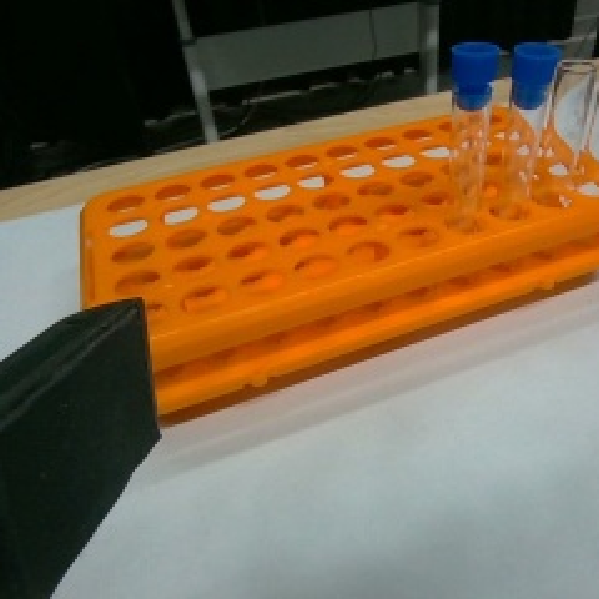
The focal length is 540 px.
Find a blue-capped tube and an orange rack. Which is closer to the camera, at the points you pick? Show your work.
Blue-capped tube: at (537, 56), depth ≈ 19.4 cm
Orange rack: at (290, 255), depth ≈ 22.3 cm
Depths: 19.4 < 22.3
Closer: blue-capped tube
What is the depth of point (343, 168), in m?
0.28
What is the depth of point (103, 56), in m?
1.42
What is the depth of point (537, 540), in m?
0.18
